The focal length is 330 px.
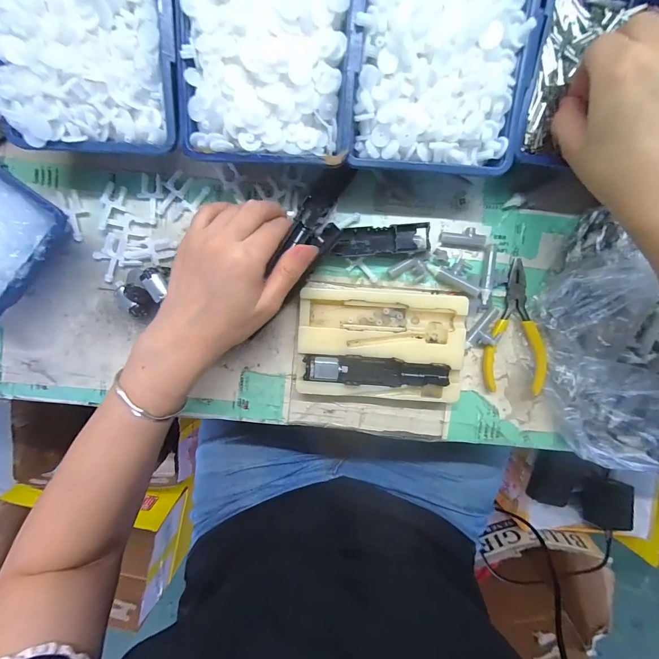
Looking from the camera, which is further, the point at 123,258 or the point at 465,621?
the point at 123,258

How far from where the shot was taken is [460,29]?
8.10 inches

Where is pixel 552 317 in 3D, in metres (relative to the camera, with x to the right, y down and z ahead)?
(0.186, -0.010, 0.271)

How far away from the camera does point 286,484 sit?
15.39 inches

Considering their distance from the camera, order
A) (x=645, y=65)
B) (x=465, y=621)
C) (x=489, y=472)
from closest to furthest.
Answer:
(x=645, y=65), (x=465, y=621), (x=489, y=472)

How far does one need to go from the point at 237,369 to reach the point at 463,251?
0.734 ft

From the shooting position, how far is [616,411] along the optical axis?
262mm

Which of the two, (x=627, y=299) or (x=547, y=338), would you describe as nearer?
(x=627, y=299)

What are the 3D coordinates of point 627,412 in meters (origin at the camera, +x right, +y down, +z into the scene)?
(0.237, 0.066, 0.259)

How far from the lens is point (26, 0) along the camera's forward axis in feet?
0.661

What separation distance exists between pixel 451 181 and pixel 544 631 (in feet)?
3.132

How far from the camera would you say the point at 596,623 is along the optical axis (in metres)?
0.643

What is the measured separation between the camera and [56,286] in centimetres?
28.8

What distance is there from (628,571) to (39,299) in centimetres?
96.0

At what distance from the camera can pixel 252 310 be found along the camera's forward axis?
0.225m

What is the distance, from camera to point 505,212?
279mm

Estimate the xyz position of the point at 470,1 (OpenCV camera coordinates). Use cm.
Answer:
(8.8, -20.5, 20.3)

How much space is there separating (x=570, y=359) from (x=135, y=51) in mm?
394

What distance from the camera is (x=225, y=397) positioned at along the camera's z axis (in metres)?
0.296

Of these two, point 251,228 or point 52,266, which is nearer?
point 251,228

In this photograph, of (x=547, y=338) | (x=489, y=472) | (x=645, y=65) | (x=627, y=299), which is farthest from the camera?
(x=489, y=472)

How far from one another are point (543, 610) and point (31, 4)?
1.168m

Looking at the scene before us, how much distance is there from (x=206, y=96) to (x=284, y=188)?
0.264 feet
